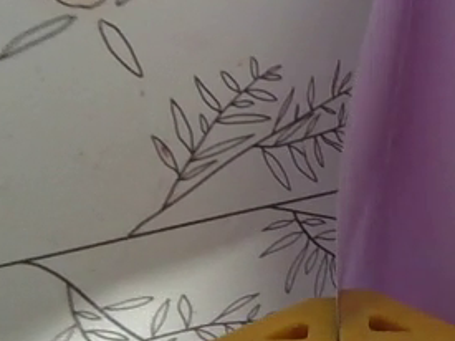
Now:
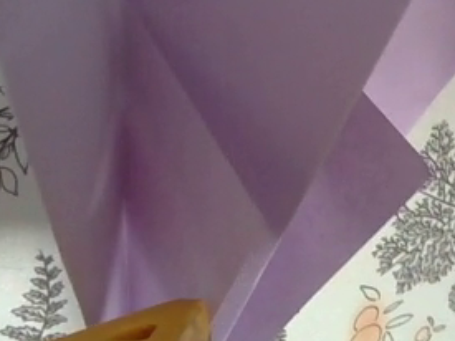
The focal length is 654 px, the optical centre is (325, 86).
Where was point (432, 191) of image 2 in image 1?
out of view
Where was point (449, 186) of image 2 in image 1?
out of view
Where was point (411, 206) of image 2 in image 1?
out of view
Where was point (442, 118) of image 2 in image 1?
out of view
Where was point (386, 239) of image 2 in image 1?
out of view
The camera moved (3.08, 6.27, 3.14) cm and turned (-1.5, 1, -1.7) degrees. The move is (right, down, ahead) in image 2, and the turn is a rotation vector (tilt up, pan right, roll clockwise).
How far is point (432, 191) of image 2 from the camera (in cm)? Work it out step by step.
Match in image 1: out of view, so can't triangulate
Estimated depth: about 16.9 cm
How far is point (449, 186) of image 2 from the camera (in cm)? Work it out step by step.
Match in image 1: out of view, so can't triangulate
Estimated depth: about 17.2 cm
